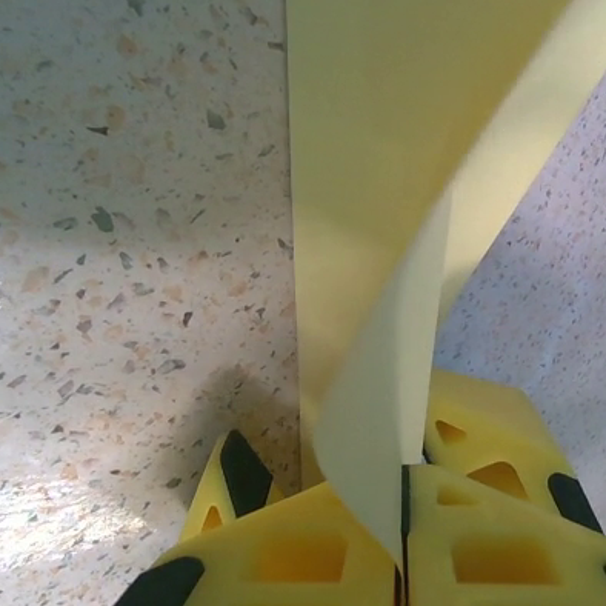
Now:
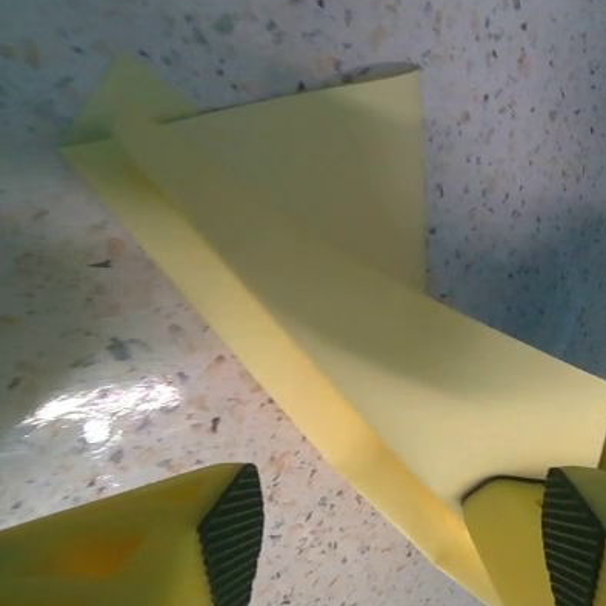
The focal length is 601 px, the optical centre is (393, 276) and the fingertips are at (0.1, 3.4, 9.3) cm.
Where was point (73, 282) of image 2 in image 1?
[67, 140]
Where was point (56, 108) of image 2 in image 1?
out of view
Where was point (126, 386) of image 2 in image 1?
[105, 259]
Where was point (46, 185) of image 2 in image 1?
[56, 35]
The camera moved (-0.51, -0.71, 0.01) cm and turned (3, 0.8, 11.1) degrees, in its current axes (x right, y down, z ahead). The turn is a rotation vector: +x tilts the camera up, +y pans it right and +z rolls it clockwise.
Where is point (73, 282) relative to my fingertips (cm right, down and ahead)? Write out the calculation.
Same point in image 1: (67, 140)
Lens distortion: small
Without the rotation = (67, 140) rotated by (-3, -0.8, -11.1) degrees = (42, 237)
Parallax in y = 237 - 282 = -45 px
Pixels from centre = 237 - 276 = -39 px
Depth = (focal length × move down - pixels from centre × move ahead) / parallax = (601 × (-0.71) - (-39) × 0.01) / (-45) = (-426.71 - (-0.39)) / (-45) = -426.32 / (-45) = 9.5 cm
Right of the camera = (x - centre x) × depth / focal length = (73 - 393) × 9.5 / 601 = -5.1 cm
Down from the camera = (y - centre y) × depth / focal length = (282 - 276) × 9.5 / 601 = 0.1 cm
From the fingertips = (right, down, depth) - fingertips = (-5.1, 0.1, 9.5) - (0.1, 3.4, 9.3) = (-5.2, -3.3, 0.2) cm
If I closed now, would that point be between the fingertips? no
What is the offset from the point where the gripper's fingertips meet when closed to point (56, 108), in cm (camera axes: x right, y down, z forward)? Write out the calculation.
Same point in image 1: out of view, so can't triangulate
Estimated depth ≈ 8.5 cm
Right of the camera = (x - centre x) × depth / focal length = (56 - 393) × 8.5 / 601 = -4.8 cm
Down from the camera = (y - centre y) × depth / focal length = (108 - 276) × 8.5 / 601 = -2.4 cm
From the fingertips = (right, down, depth) - fingertips = (-4.8, -2.4, 8.5) - (0.1, 3.4, 9.3) = (-4.9, -5.8, -0.8) cm
If I closed now, would that point be between the fingertips? no
